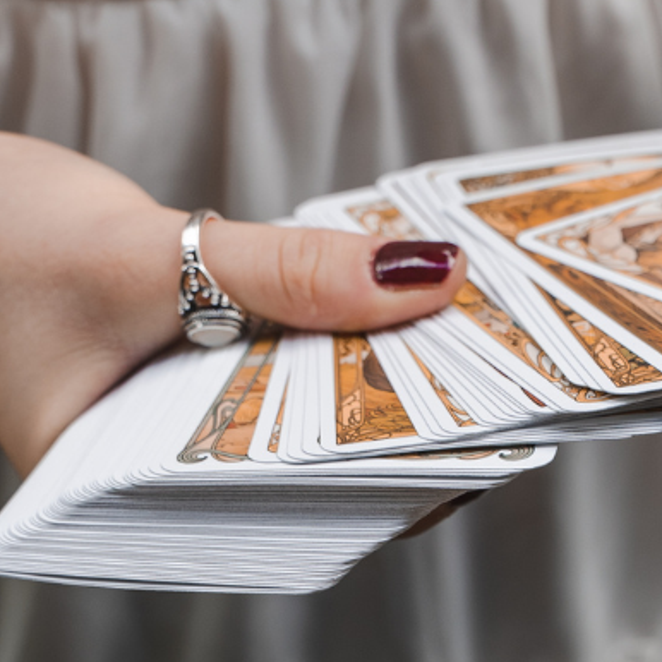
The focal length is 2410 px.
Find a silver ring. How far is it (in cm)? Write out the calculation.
Position in the image: (204, 292)
Endpoints: (189, 218), (216, 343)
Apparent span = sqrt((216 - 189)^2 + (343 - 218)^2) = 128 px
Actual span: about 2.3 cm
Depth = focal length * actual span / apparent span = 2410 * 2.3 / 128 = 43.3 cm
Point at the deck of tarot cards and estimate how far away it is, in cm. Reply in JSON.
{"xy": [551, 355], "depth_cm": 42.4}
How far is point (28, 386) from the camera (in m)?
0.438
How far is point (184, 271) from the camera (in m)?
0.427
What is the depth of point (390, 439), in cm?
39.7
